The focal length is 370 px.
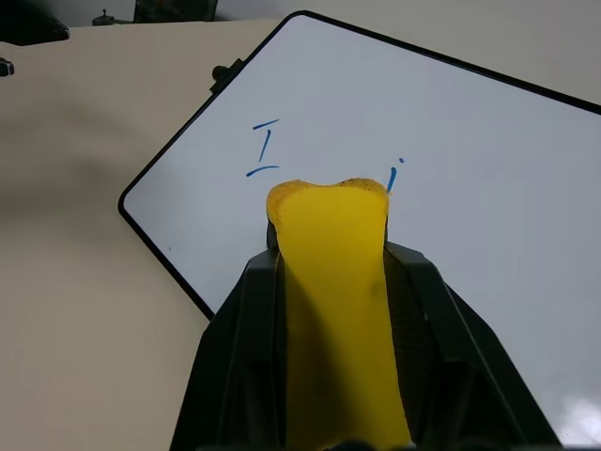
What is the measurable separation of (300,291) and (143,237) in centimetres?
17.5

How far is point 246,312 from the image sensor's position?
7.0cm

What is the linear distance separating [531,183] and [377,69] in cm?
11.3

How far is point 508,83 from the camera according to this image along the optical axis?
0.197 meters

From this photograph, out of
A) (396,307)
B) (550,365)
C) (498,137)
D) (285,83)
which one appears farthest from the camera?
(285,83)

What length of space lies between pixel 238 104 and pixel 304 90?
0.049 meters

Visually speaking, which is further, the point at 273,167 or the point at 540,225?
the point at 273,167

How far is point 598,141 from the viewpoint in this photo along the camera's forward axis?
17.1 cm

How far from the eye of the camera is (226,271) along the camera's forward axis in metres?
0.206

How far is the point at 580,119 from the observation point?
177 mm

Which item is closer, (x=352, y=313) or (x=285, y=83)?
(x=352, y=313)

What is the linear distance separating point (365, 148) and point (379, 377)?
0.482 ft

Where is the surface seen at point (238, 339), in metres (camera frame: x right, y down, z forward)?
(-0.010, 0.020, 0.065)

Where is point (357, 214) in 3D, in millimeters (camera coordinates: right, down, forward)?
(17, -3, 101)

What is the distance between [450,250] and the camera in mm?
172

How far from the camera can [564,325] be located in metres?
0.147

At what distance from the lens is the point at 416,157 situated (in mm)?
197

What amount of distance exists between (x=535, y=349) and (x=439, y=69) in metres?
0.156

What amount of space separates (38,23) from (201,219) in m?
0.144

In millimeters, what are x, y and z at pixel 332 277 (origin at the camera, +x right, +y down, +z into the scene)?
(9, 13, 93)

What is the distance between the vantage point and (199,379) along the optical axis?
62mm

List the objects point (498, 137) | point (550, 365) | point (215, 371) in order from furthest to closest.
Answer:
point (498, 137) → point (550, 365) → point (215, 371)
